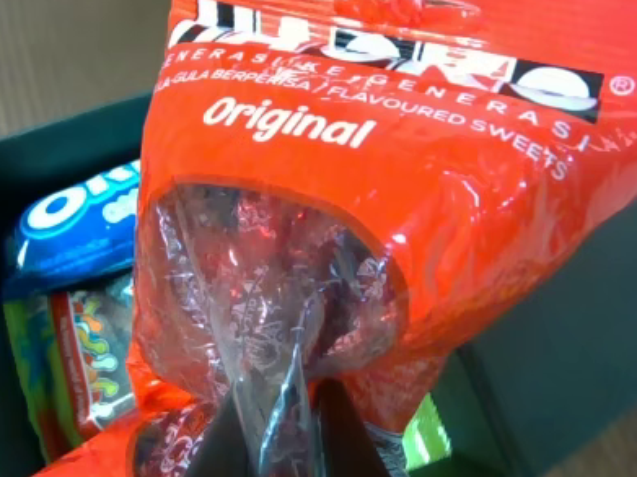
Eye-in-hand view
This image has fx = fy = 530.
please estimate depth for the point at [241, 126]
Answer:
Approximately 0.104 meters
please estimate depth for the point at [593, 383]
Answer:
Approximately 0.226 meters
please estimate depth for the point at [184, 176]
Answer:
Approximately 0.101 meters
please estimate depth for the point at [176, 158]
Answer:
Approximately 0.103 meters
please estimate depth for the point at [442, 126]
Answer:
Approximately 0.105 meters
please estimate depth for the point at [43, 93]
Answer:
Approximately 0.297 meters
